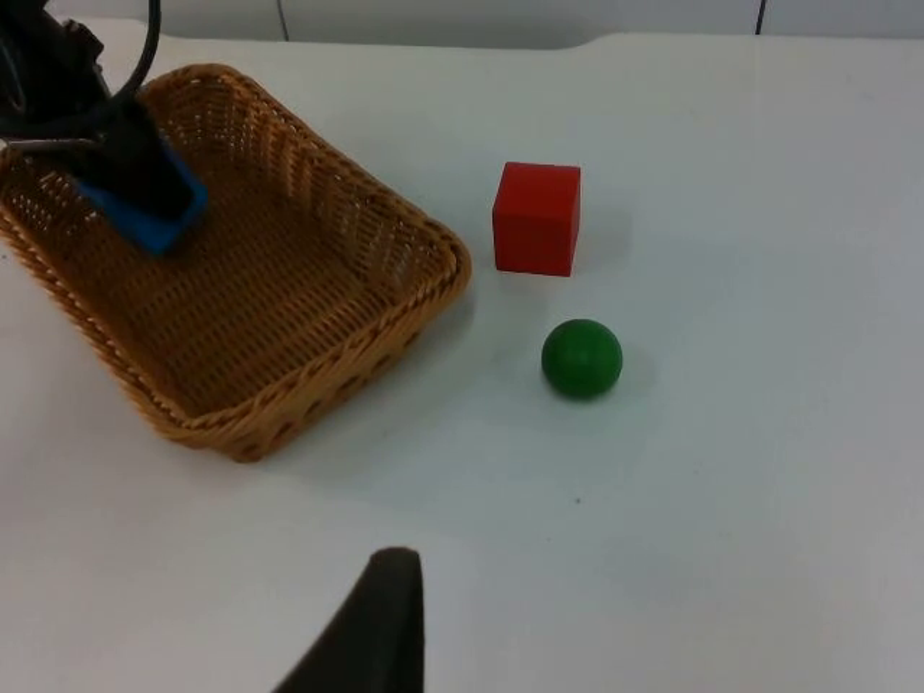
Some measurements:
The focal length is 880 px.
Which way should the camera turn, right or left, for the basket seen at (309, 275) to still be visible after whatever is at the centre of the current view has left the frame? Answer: left
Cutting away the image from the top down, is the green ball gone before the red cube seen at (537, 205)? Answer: no
